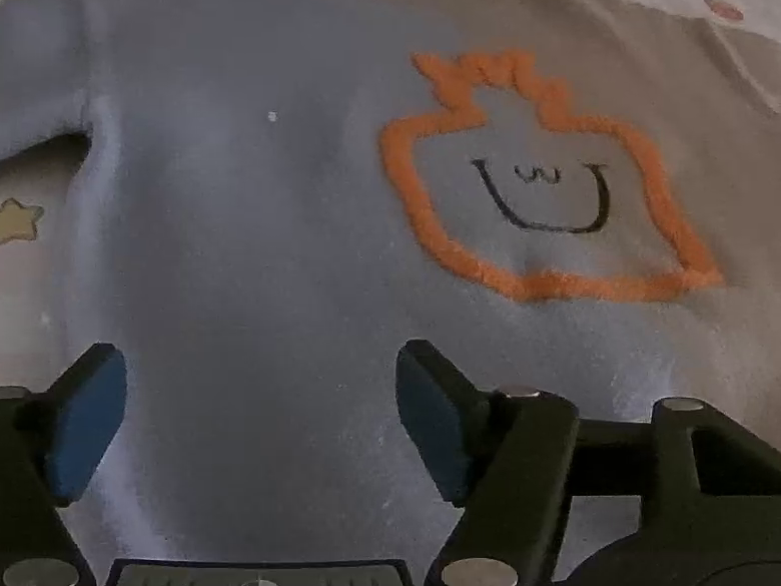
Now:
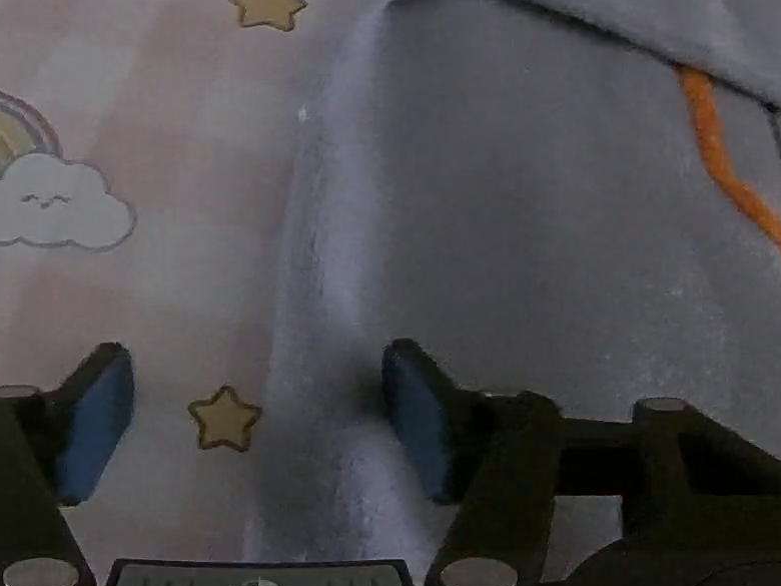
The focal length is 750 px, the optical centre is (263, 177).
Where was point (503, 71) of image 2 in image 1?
[214, 221]
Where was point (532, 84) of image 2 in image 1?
[242, 224]
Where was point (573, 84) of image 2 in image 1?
[280, 211]
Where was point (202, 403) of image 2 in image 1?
hidden
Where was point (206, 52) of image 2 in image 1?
out of view
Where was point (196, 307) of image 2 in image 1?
hidden
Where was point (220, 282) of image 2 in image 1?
hidden
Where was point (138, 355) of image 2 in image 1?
out of view
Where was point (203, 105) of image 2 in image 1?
out of view
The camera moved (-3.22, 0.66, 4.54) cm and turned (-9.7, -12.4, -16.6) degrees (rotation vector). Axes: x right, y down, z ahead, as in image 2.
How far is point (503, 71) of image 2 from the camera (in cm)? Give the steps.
Match in image 1: (214, 221)
Lens distortion: too large to triangulate
Depth by eye: about 22.8 cm
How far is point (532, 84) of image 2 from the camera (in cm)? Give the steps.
Match in image 1: (242, 224)
Lens distortion: too large to triangulate
Depth by eye: about 22.6 cm
